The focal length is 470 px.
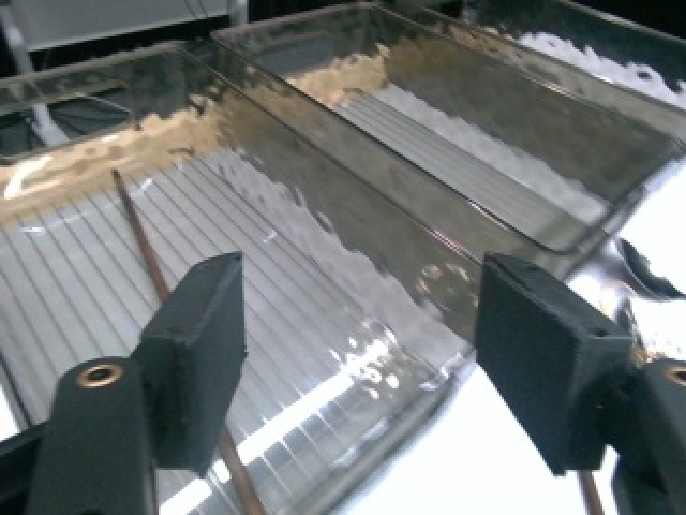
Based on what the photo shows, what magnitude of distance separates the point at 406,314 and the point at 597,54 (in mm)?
379

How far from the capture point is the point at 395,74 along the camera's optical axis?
402 mm

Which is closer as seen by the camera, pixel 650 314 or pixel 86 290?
pixel 86 290

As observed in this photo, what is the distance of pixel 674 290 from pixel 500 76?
17.9 cm

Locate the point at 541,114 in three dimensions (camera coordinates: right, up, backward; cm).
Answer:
(13.5, 9.8, -32.4)

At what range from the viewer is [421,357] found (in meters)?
0.239

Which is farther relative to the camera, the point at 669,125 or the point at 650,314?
the point at 669,125

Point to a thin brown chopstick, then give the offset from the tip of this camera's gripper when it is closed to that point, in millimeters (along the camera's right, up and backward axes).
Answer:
(138, 230), offset (-126, 23, -157)

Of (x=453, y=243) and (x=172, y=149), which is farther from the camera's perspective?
(x=172, y=149)

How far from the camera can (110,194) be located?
293 millimetres

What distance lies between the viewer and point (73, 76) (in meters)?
0.254

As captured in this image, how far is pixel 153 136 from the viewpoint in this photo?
1.008 feet

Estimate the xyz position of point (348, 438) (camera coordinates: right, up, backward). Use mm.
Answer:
(2, -80, -205)

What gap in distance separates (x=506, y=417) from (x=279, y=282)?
0.134 meters

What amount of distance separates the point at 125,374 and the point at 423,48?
1.203 ft

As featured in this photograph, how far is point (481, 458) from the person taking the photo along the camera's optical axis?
208 millimetres

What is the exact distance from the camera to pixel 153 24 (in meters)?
1.491

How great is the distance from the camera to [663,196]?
1.229 feet
